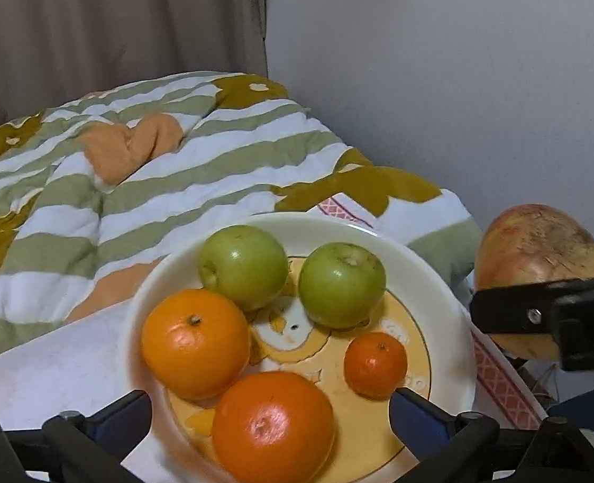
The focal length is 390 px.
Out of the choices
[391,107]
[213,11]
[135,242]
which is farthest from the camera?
[213,11]

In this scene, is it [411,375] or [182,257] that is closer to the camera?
[411,375]

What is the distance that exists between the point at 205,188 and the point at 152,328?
0.505 metres

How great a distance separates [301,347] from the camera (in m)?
0.235

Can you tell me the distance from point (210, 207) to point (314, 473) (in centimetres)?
47.8

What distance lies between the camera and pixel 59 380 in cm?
20.8

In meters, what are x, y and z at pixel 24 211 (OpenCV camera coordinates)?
(-0.491, -0.074, 0.596)

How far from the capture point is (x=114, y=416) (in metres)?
0.104

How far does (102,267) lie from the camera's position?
20.69 inches

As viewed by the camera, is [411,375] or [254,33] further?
[254,33]

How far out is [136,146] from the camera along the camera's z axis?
0.725 metres

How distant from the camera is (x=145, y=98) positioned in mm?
952

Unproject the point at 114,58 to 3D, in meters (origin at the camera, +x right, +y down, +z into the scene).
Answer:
(-0.571, -0.620, 1.096)

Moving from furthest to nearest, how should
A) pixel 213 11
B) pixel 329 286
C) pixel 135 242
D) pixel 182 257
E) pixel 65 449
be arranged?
pixel 213 11
pixel 135 242
pixel 182 257
pixel 329 286
pixel 65 449

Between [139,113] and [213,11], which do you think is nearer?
[139,113]

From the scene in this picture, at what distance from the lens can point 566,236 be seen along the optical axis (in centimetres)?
14.5

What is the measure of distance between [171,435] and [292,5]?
1.134m

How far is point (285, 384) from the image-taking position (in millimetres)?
169

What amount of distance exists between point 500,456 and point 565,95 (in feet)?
2.039

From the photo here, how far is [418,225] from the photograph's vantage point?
480mm

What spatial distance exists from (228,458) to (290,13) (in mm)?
1151

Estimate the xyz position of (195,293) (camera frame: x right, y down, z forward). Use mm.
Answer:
(-53, 27, 203)

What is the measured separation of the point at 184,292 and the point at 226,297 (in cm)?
2.6
